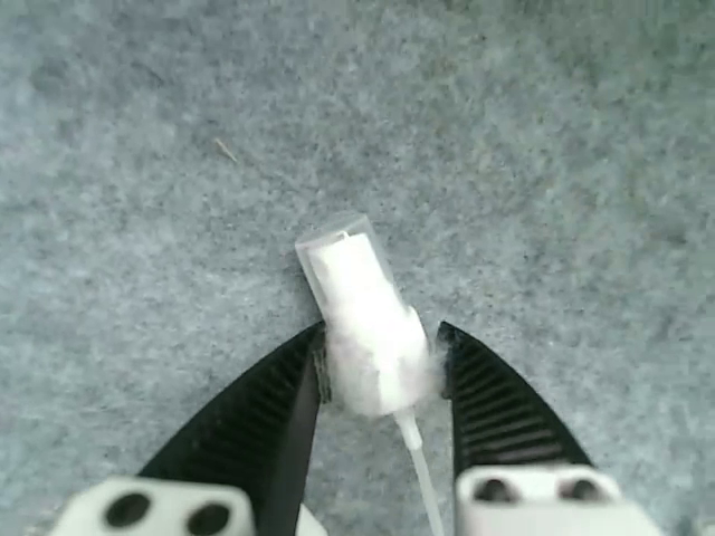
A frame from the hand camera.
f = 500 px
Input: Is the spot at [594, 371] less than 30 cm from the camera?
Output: yep
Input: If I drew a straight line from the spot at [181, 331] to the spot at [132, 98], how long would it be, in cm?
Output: 5.3 cm
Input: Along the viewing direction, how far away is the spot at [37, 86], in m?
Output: 0.105 m
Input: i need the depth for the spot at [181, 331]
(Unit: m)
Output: 0.120 m
